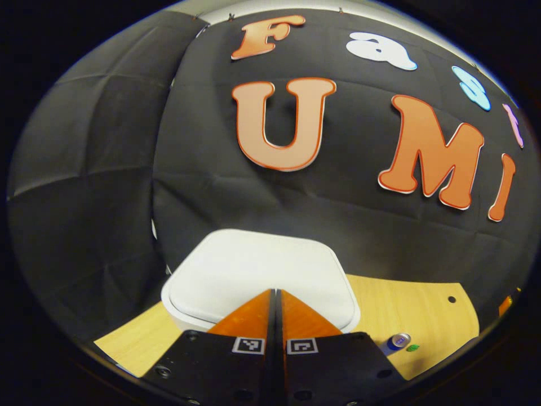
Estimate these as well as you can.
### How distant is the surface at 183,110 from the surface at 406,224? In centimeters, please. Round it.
approx. 96 centimetres

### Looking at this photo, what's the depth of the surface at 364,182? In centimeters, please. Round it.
approx. 48 centimetres

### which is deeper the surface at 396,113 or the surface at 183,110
the surface at 183,110

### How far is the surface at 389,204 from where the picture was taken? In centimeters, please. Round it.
approx. 46 centimetres

